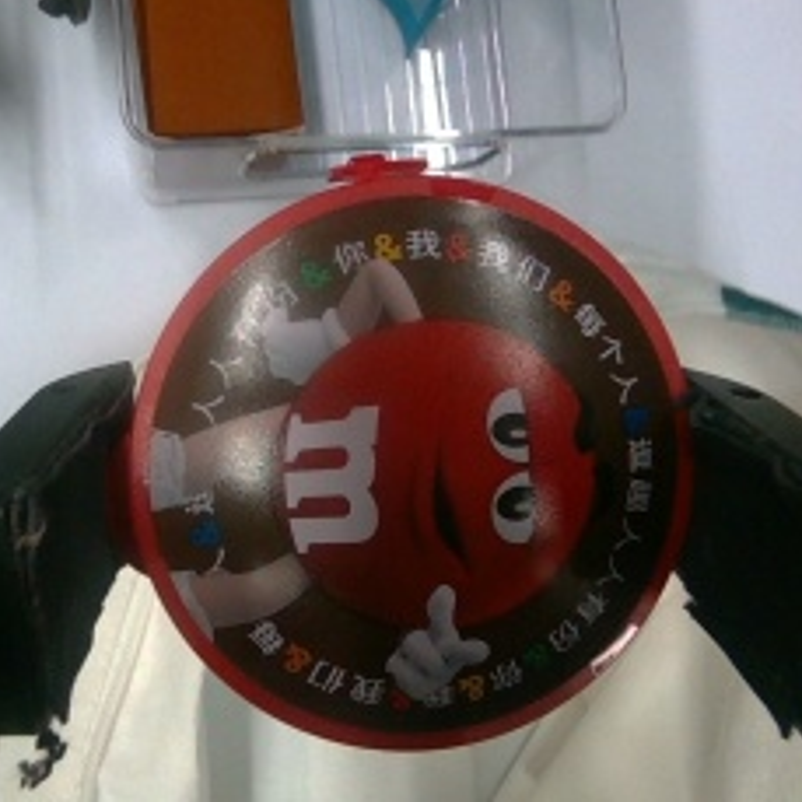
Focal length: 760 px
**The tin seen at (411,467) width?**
65 millimetres

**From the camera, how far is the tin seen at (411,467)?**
88 millimetres

